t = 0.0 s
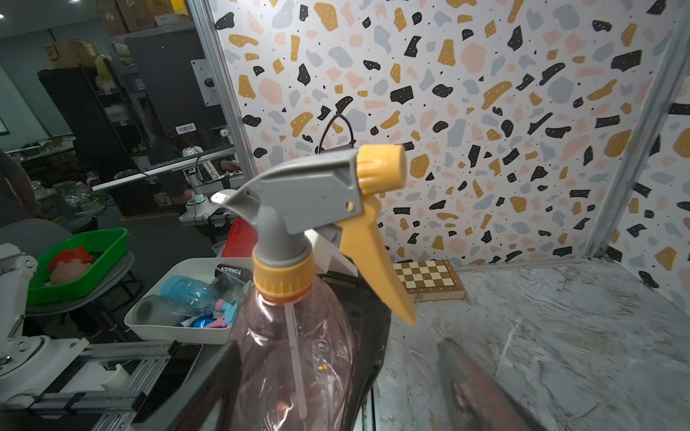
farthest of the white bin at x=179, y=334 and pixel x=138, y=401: white bin at x=179, y=334
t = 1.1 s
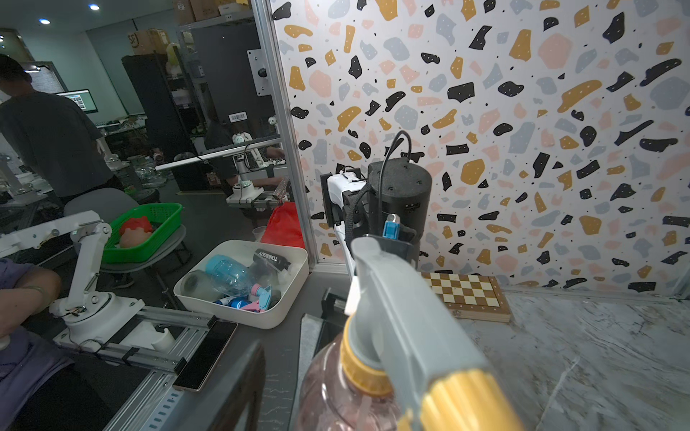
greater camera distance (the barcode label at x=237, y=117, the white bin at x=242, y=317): barcode label
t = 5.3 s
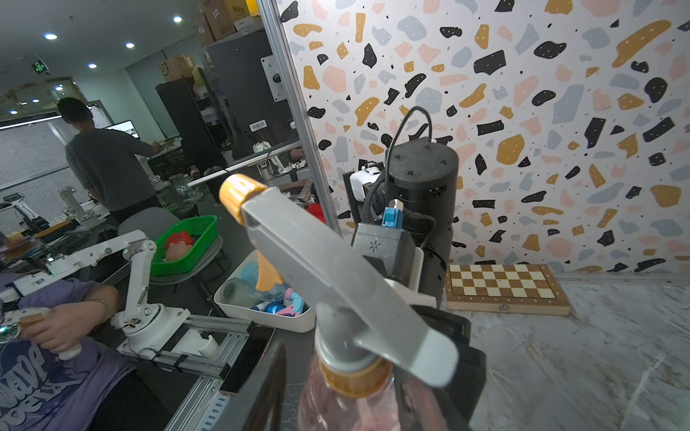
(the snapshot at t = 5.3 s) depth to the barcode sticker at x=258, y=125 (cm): 75.3
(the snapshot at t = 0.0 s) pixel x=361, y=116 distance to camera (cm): 63.9
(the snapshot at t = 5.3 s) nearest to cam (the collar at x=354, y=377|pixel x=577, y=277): collar at x=354, y=377
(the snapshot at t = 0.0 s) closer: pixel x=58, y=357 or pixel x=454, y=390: pixel x=454, y=390
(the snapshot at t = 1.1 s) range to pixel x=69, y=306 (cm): 63.1
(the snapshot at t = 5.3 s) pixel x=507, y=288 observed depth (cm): 57.7
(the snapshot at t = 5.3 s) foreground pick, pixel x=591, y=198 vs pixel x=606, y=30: pixel x=606, y=30
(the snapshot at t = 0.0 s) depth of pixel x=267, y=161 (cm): 69.6
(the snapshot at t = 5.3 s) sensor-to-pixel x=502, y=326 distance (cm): 53.8
